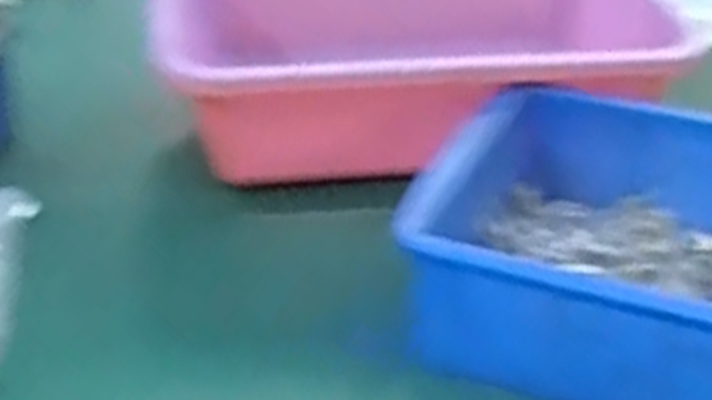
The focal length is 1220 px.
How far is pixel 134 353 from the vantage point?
569 mm

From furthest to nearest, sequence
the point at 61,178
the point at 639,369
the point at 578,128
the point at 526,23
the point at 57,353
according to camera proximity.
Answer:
1. the point at 526,23
2. the point at 61,178
3. the point at 578,128
4. the point at 57,353
5. the point at 639,369

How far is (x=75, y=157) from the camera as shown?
0.717m

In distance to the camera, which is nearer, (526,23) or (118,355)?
(118,355)

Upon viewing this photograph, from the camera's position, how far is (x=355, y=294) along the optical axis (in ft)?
2.050

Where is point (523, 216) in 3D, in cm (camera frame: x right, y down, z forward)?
(8.9, 0.9, 64.6)

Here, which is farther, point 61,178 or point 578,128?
point 61,178

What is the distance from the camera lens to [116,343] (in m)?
0.574

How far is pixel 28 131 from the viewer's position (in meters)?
0.735

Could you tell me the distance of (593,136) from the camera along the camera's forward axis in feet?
2.059

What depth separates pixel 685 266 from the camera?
580 millimetres

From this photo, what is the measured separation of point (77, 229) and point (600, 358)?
0.970 ft

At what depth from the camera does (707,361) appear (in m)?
0.485

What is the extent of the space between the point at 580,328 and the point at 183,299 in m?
0.214

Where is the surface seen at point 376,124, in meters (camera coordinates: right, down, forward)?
(0.011, -0.042, 0.679)

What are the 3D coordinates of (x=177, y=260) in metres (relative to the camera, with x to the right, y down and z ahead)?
(-0.094, 0.032, 0.646)

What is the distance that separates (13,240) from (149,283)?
70mm

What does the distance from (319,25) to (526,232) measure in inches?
9.50

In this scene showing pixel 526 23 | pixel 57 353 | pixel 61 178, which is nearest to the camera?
pixel 57 353

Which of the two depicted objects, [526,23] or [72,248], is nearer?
[72,248]

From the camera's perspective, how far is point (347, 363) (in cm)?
57.8

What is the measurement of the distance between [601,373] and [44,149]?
374mm

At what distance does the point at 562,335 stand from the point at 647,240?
13.6cm
